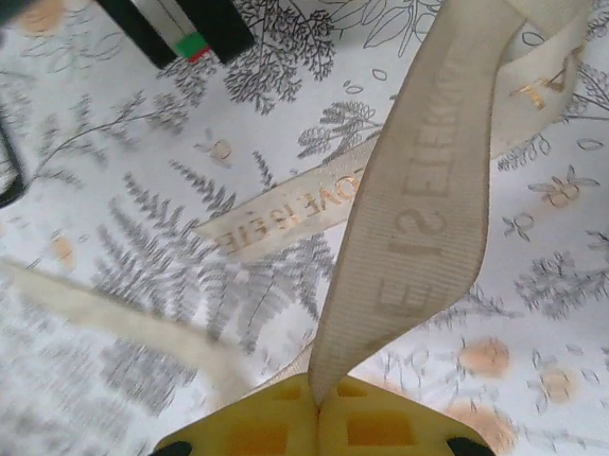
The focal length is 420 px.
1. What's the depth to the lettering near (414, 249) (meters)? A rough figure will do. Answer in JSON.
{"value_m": 0.09}
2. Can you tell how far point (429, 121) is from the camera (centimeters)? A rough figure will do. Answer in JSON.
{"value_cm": 10}
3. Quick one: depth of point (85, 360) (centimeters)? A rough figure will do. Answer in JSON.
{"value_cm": 26}
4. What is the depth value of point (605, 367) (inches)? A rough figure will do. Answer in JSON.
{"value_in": 6}
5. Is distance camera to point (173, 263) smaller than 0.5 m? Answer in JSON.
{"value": true}
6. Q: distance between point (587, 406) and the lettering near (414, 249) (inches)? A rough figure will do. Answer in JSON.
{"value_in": 5}
